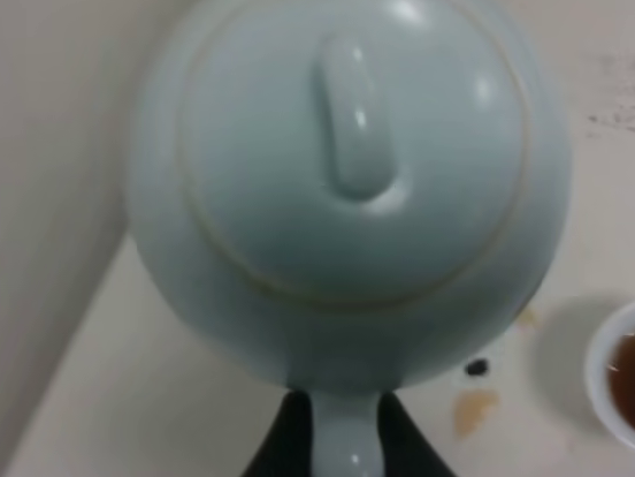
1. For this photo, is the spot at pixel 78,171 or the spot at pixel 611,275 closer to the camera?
the spot at pixel 611,275
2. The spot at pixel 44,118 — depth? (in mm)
367 millimetres
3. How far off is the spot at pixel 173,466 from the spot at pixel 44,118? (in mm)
188 millimetres
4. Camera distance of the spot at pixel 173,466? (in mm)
318 millimetres
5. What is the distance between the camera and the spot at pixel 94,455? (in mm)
335 millimetres
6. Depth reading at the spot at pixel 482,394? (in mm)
282 millimetres
